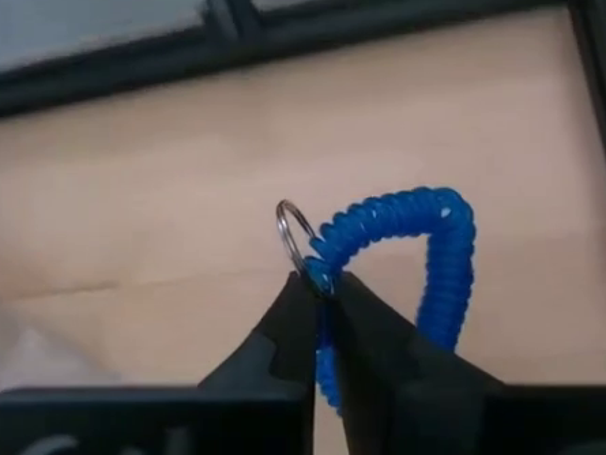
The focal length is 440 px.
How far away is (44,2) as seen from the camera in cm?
22.2

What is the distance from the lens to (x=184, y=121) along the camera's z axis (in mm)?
208

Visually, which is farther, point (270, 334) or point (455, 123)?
point (455, 123)

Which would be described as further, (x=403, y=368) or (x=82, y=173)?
(x=82, y=173)

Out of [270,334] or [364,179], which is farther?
[364,179]

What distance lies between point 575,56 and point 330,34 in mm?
102

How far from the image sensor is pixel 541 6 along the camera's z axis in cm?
19.0

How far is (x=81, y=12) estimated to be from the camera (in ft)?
0.709

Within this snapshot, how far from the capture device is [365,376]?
0.234 feet

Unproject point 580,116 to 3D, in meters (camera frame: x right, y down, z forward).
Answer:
(0.113, -0.045, 0.183)

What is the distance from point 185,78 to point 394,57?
0.320 feet

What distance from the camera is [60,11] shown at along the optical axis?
0.720 feet

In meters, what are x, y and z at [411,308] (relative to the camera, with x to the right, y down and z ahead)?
(0.044, 0.033, 0.182)

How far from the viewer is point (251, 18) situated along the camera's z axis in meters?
0.194

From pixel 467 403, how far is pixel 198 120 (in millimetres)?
191

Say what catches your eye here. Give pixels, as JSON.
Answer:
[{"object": "small metal ring", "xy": [292, 232]}, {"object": "blue spring keychain", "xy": [435, 252]}]

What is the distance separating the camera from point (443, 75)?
7.58 inches

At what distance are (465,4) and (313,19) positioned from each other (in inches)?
2.50
